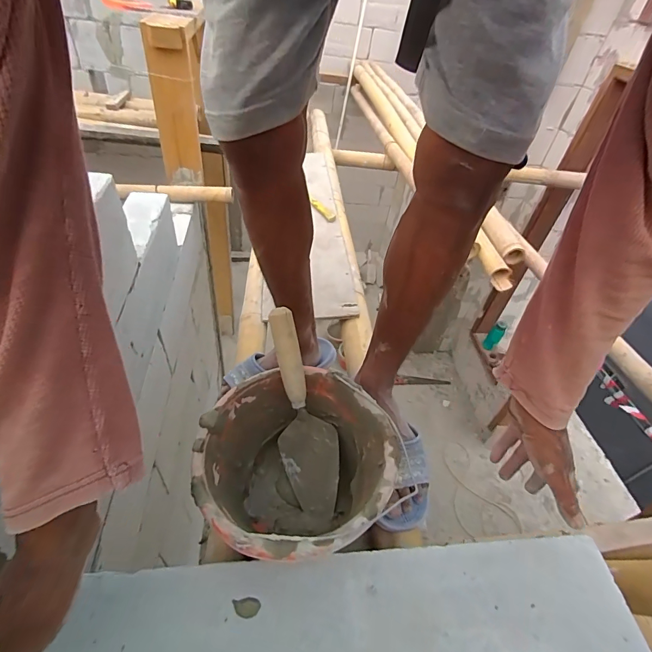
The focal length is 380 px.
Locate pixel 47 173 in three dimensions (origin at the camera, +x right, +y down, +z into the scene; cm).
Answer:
(-13.7, -7.5, 18.4)

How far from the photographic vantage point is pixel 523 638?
0.380 meters

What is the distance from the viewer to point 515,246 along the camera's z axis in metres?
1.155

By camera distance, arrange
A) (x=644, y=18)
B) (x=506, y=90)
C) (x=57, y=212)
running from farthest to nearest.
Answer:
(x=644, y=18)
(x=506, y=90)
(x=57, y=212)

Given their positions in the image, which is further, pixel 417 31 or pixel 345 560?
pixel 345 560

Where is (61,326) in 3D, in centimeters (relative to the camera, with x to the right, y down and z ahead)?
(-15.2, 0.0, 21.6)

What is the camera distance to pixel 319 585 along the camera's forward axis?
40.8 cm

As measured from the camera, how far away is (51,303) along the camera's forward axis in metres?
0.208

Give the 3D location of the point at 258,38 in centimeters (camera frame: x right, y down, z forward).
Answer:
(-5.8, -24.8, 32.4)

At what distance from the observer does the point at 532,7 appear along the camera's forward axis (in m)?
0.273

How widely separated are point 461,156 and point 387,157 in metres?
1.470

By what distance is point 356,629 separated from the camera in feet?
1.239

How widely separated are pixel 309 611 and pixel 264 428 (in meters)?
0.245

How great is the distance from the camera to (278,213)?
46.5cm

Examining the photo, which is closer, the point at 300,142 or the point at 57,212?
the point at 57,212

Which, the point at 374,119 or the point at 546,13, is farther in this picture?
the point at 374,119

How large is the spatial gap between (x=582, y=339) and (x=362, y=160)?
1589mm

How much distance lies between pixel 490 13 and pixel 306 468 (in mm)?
535

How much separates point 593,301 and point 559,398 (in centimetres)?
11.0

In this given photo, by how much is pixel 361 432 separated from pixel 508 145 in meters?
0.380

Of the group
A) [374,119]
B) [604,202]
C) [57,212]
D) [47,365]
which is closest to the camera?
[57,212]

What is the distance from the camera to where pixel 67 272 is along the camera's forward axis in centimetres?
21.0

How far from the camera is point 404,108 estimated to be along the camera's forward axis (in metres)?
1.931
